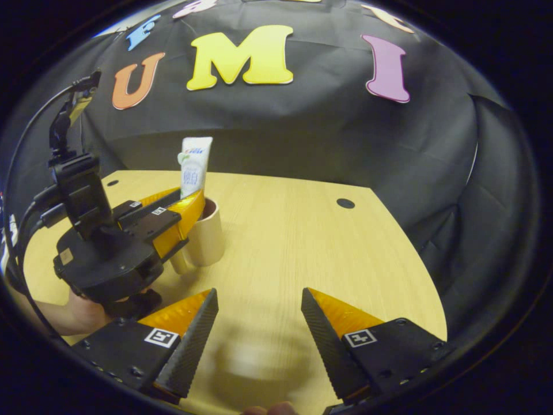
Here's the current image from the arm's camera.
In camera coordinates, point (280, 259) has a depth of 0.293 metres.
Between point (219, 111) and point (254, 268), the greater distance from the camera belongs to point (219, 111).
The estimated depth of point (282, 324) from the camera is 0.189 metres.
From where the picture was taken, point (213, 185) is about 0.540 metres away.
